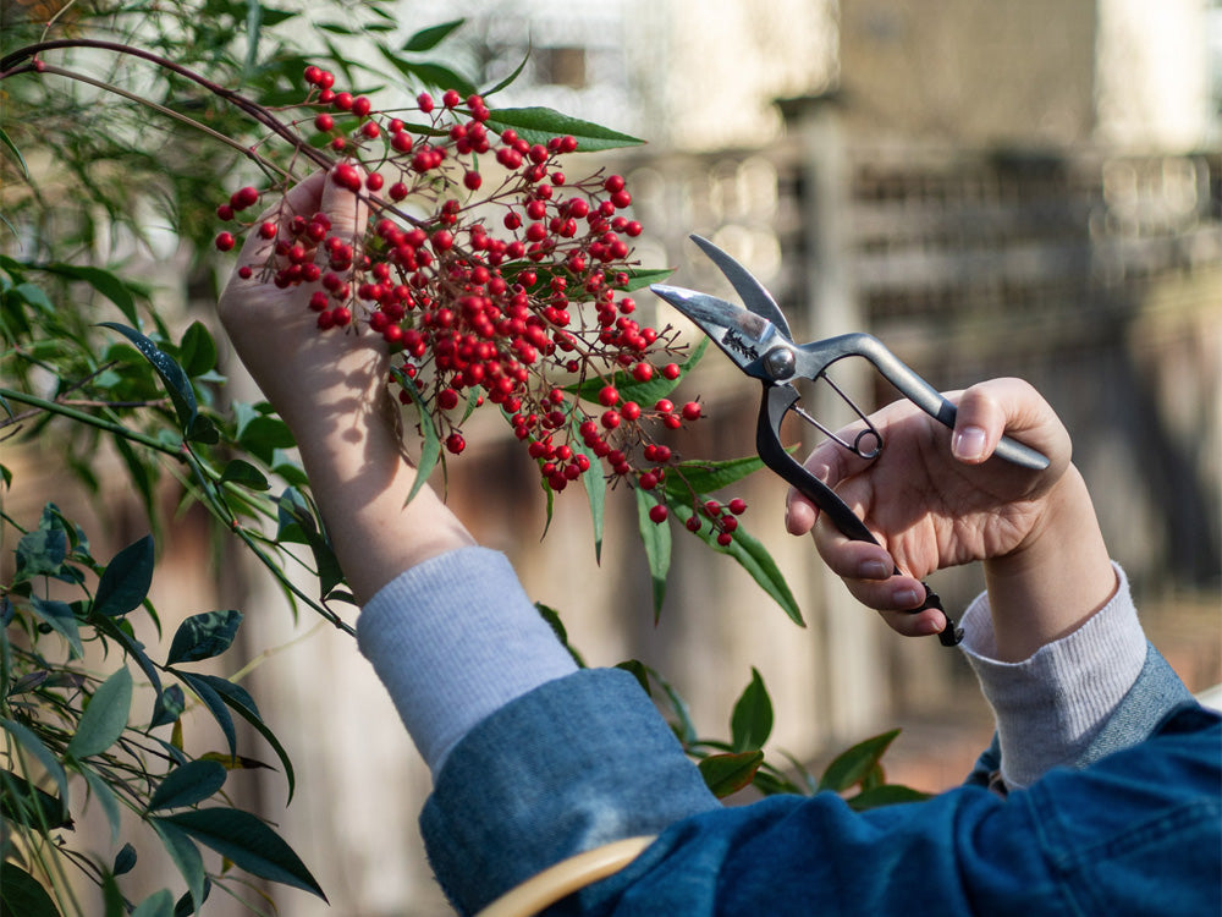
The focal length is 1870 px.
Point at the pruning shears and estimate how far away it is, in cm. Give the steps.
Location: (810, 361)
Endpoints: (693, 240), (961, 629)
Span in the image = sqrt((961 - 693)^2 + (629 - 240)^2) = 472 px
Real span: about 19.6 cm
Depth = focal length * real span / span in the image = 1870 * 19.6 / 472 = 77.7 cm
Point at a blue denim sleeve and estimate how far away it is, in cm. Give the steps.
Location: (1118, 724)
Endpoints: (974, 785), (1182, 685)
Span in the image = sqrt((1182 - 974)^2 + (785 - 685)^2) = 231 px
Real span: about 10.1 cm
Depth = focal length * real span / span in the image = 1870 * 10.1 / 231 = 81.8 cm
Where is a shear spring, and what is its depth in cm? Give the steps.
Location: (860, 440)
Endpoints: (815, 380), (879, 452)
Span in the image = sqrt((879 - 815)^2 + (452 - 380)^2) = 96 px
Real span: about 4.3 cm
Depth = focal length * real span / span in the image = 1870 * 4.3 / 96 = 83.8 cm
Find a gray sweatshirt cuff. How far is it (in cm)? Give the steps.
Location: (457, 646)
Endpoints: (398, 714), (513, 572)
Span in the image = sqrt((513 - 398)^2 + (714 - 572)^2) = 183 px
Real span: about 6.6 cm
Depth = focal length * real span / span in the image = 1870 * 6.6 / 183 = 67.4 cm
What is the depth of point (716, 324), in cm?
77.0
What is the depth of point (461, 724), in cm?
67.3
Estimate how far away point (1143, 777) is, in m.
0.643
